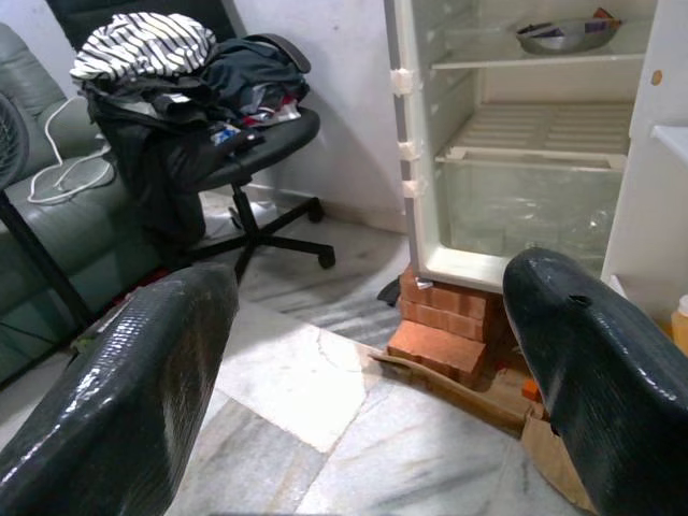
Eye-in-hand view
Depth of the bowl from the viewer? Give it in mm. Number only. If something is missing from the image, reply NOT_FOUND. 671
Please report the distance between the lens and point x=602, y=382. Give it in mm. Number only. 65
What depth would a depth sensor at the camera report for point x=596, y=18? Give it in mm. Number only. 690
